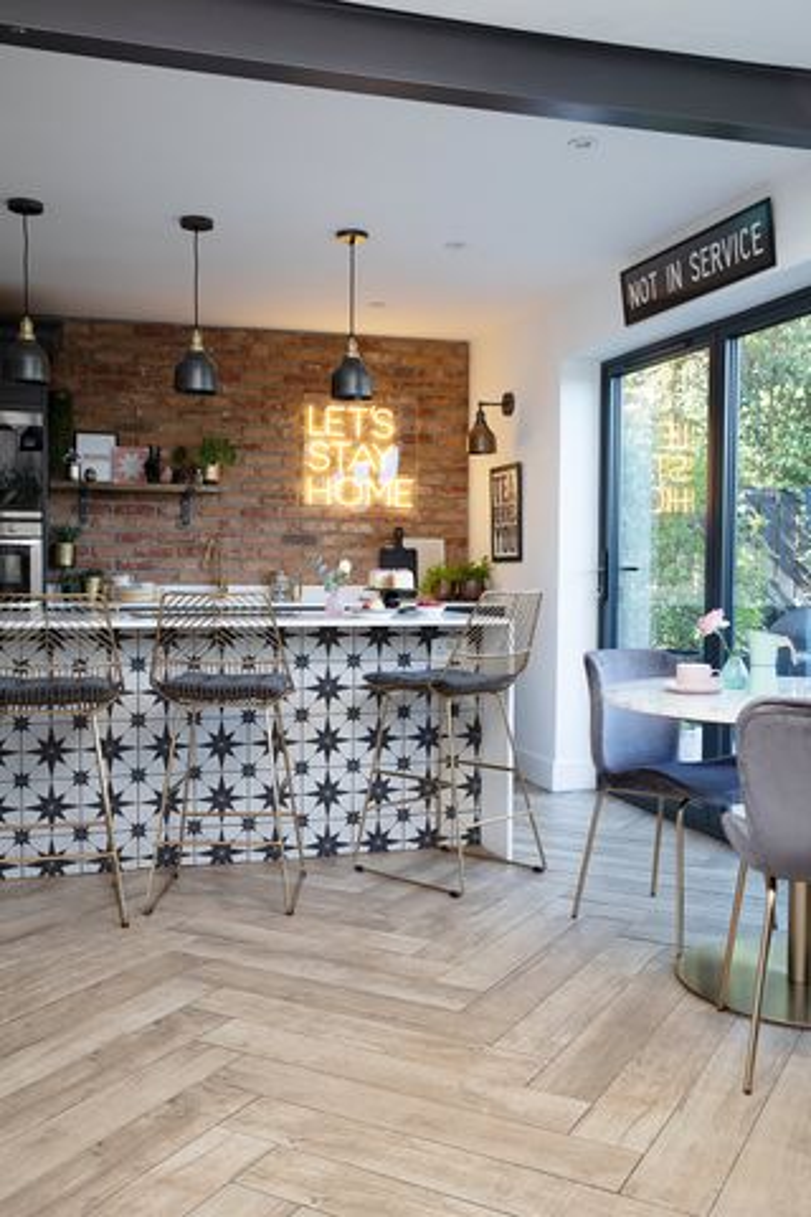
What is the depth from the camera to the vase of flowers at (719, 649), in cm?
317.6
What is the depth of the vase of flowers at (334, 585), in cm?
430.9
